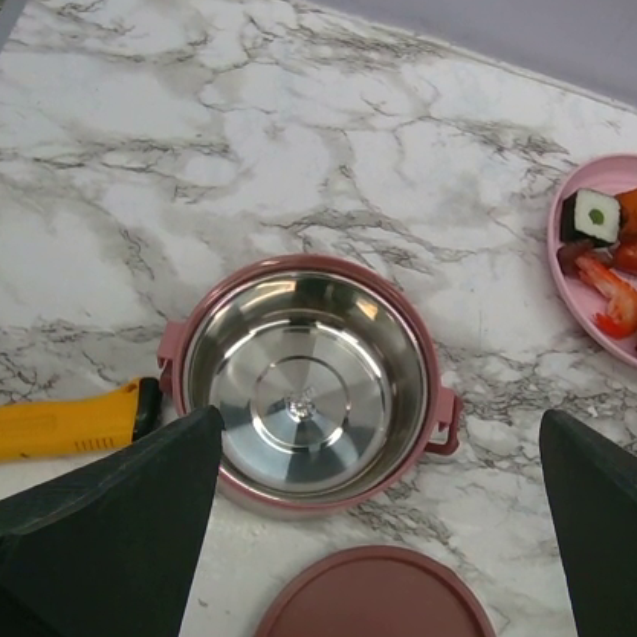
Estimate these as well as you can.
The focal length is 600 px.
Is the breadth of the food at <590, 211> smaller than 10 centimeters? -> Yes.
What's the distance from my viewpoint to the food at <590, 211>? -> 46.7 centimeters.
I'm trying to figure out if the yellow utility knife or the pink plate is closer to the camera. Which? -> The yellow utility knife.
dist the food at <590, 211> to the yellow utility knife at <118, 417>? -> 36.3 centimeters.
